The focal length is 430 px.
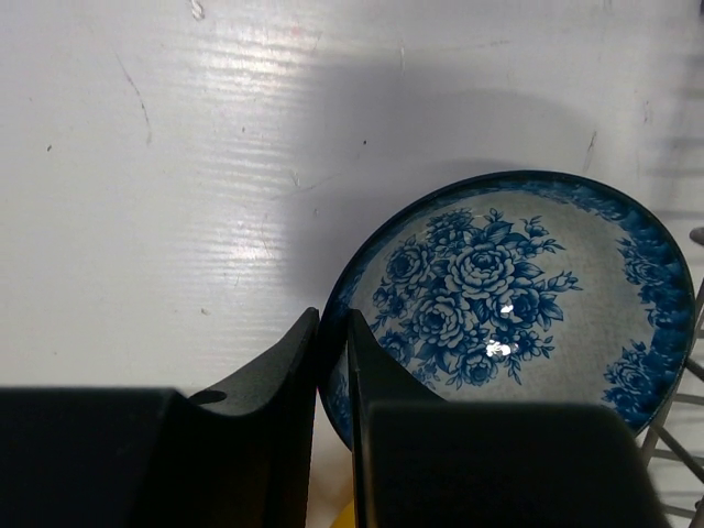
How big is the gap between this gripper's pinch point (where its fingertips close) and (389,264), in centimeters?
2.8

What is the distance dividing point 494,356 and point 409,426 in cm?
14.8

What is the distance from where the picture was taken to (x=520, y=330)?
0.17 m

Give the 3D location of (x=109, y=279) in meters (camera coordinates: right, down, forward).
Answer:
(-0.102, 0.006, 0.180)

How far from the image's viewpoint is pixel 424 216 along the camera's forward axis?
0.15m

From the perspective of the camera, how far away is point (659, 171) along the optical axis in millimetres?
171

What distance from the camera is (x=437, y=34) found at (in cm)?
15.1

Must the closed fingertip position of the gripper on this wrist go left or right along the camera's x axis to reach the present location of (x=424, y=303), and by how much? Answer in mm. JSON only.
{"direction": "right", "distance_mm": 34}

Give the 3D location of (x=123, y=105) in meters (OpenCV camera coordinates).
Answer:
(-0.083, -0.059, 0.156)

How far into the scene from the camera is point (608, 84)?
15.8 centimetres

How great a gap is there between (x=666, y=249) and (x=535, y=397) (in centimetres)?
7.1

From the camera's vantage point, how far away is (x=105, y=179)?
16.6cm

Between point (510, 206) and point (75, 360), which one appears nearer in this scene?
point (510, 206)

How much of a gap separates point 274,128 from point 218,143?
0.02 metres

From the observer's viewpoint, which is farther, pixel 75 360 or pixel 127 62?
pixel 75 360

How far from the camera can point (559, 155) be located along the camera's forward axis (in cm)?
16.7

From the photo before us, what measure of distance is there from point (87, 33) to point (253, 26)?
5.8cm

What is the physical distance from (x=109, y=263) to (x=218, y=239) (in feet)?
0.15

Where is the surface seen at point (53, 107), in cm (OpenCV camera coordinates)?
(-10.9, -5.8, 15.6)

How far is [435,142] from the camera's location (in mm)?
164

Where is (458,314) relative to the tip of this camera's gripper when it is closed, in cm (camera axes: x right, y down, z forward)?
(4.8, 0.1, 1.9)

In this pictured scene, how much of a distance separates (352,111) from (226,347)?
0.12 m

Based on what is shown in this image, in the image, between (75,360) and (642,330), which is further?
(75,360)

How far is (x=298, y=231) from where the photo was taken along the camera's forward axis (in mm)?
175

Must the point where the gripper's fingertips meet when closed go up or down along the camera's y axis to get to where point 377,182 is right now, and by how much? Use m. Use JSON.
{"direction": "up", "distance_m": 0.051}
